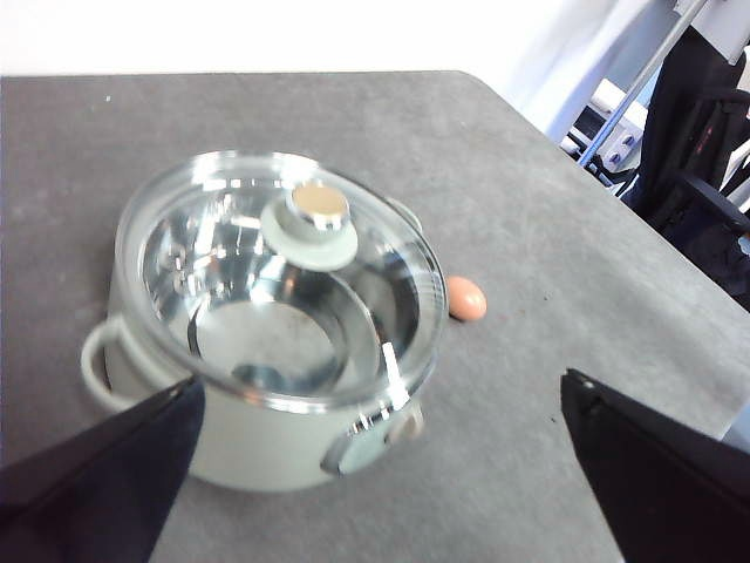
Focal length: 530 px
[request] Determine whether the lid at (340, 316) is narrower than 15cm.
[reply] no
